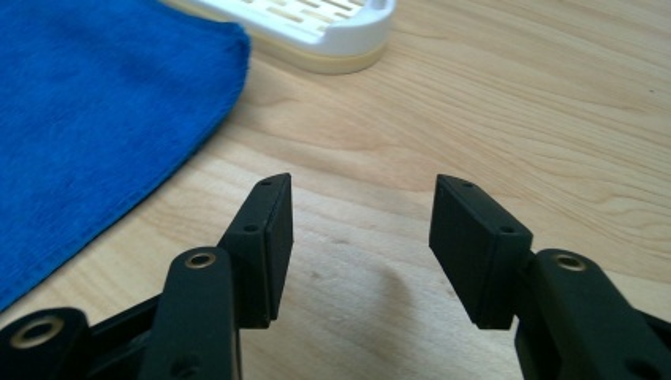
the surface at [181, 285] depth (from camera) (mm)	62
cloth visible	Y
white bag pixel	no white bag visible
